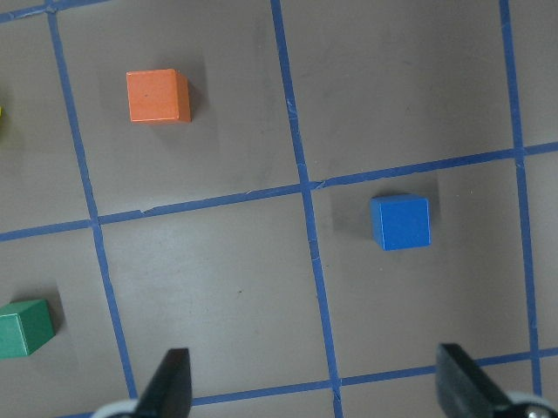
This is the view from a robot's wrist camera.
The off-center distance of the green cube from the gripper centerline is 29.2 cm to the left.
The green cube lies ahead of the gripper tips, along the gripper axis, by 27.2 cm.
